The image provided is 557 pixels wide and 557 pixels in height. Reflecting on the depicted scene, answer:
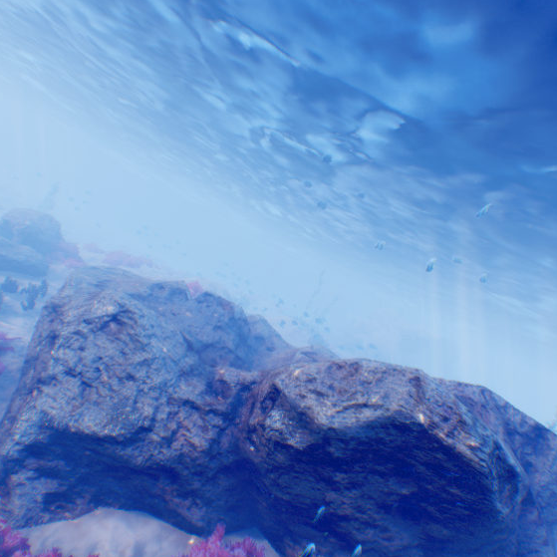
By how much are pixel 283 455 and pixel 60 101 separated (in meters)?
46.5

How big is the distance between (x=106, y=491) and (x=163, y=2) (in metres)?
15.0

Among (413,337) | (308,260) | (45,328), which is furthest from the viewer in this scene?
(308,260)

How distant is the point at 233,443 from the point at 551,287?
21.4 m

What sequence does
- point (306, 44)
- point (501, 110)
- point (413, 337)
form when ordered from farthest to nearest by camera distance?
point (413, 337) > point (306, 44) > point (501, 110)

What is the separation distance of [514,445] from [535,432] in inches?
25.9

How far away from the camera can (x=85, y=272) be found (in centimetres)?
1095

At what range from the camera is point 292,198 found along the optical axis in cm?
2803

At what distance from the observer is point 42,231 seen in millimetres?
18336

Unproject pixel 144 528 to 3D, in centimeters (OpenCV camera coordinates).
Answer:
(-246, 458, 597)

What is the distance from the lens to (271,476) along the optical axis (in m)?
5.92

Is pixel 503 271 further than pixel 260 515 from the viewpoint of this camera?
Yes

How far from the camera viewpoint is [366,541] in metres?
5.55

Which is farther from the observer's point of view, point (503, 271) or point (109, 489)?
point (503, 271)

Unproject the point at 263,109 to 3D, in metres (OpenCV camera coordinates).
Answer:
(-0.74, -8.21, 15.15)

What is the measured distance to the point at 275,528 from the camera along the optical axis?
20.8 ft

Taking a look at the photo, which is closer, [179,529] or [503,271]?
[179,529]

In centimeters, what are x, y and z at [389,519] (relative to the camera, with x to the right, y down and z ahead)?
(185, 404, 553)

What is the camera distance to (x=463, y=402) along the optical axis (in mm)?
6523

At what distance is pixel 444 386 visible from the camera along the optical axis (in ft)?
24.2

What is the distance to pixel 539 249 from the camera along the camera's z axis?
15448mm

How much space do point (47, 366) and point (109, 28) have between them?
16244mm

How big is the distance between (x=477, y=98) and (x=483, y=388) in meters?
7.69
